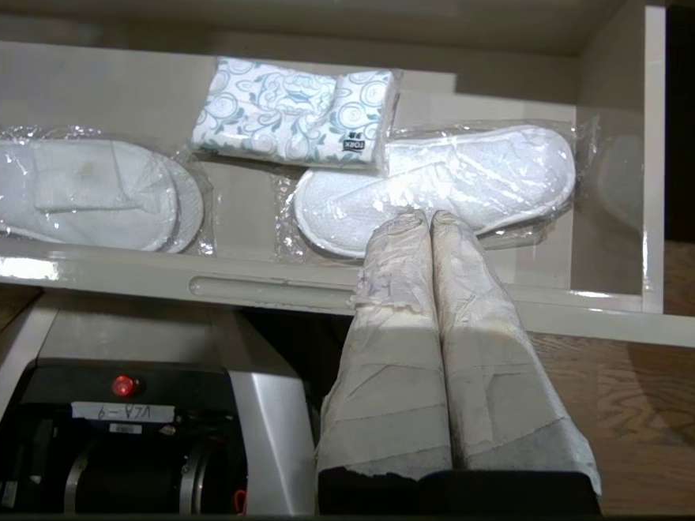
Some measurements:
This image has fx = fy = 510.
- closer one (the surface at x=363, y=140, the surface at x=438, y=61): The surface at x=363, y=140
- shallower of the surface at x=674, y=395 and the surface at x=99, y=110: The surface at x=99, y=110
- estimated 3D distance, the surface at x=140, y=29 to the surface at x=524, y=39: 41.5 cm
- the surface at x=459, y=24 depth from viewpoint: 49.8 cm
